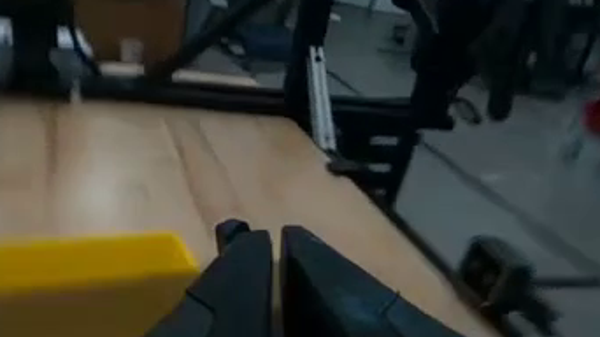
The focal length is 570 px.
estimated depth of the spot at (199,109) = 75.8 cm
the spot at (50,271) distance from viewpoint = 31.6 cm
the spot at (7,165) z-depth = 50.3 cm
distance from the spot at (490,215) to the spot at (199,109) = 216.1 cm
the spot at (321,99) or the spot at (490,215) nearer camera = The spot at (321,99)
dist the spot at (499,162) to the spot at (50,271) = 328.7 cm
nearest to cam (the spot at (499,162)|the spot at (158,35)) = The spot at (158,35)
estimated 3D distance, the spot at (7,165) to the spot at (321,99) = 39.5 cm
